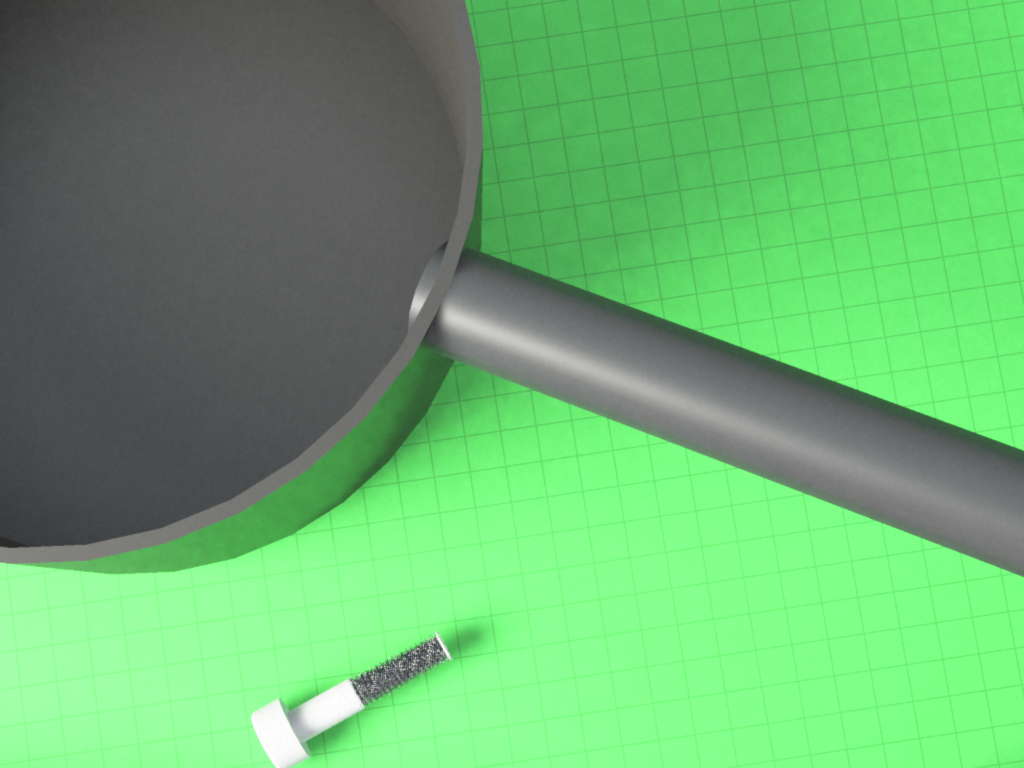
Query: What's the camera depth reading for the spot at pixel (961, 569)?
Result: 47.2 cm
Query: What's the depth to the spot at pixel (45, 236)?
Result: 48.0 cm
Query: how far apart the bolt located at (339, 702) and the spot at pixel (871, 241)
Result: 16.6 cm
Query: What's the camera's distance to the bolt located at (339, 702)?
Result: 45.7 cm
Query: How far is the spot at pixel (402, 289) from the spot at pixel (585, 276)?
Result: 4.4 cm
Query: What distance is the spot at pixel (752, 353) from the camera at?
Result: 37.8 cm
Query: What is the true 3D distance from the spot at pixel (752, 353) to the spot at pixel (961, 569)?
Result: 12.1 cm
